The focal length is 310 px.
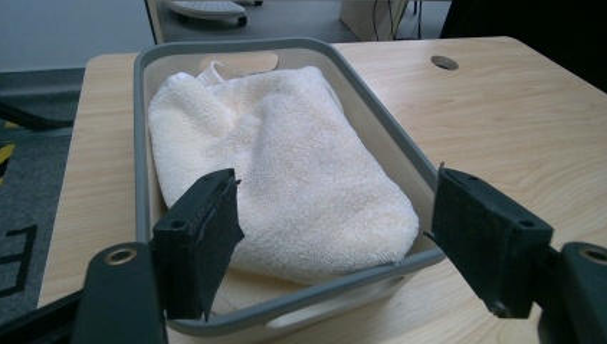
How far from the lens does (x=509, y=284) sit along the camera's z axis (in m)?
0.071

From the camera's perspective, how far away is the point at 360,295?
19.8 cm

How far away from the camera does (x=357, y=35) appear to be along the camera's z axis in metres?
1.865

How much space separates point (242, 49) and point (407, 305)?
0.938ft

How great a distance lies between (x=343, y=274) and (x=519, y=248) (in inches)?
4.32

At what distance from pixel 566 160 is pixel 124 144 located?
1.740 feet

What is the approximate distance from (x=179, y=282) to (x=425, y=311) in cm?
23.1

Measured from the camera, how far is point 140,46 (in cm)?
132.8

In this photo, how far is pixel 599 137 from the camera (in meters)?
0.443

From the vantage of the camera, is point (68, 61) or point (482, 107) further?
point (68, 61)

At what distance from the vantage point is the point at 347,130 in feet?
0.667

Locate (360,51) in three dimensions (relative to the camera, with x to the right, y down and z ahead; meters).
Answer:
(0.098, -0.209, 0.537)

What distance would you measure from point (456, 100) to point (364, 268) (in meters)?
0.390

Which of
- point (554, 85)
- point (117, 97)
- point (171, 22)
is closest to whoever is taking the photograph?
point (117, 97)

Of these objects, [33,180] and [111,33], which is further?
[111,33]

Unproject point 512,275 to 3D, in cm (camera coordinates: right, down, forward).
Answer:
(4.7, 2.3, 7.0)

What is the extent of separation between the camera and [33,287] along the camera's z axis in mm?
792

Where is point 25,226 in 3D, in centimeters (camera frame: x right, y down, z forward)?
(-80.9, 15.9, 89.4)

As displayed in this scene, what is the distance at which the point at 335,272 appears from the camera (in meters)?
0.167

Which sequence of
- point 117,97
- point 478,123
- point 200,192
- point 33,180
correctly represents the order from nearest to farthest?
point 200,192 → point 117,97 → point 478,123 → point 33,180

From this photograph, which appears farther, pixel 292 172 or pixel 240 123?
pixel 240 123

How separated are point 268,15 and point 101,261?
2.181 m

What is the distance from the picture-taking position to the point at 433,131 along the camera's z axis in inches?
15.90
